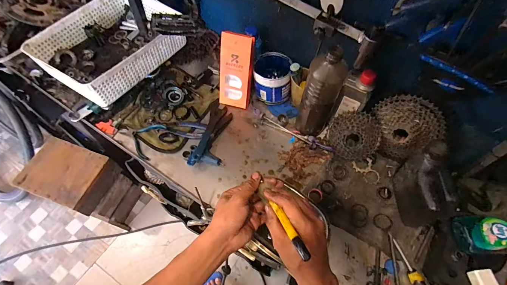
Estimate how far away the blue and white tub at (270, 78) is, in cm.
70.1
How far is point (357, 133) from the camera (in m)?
0.615
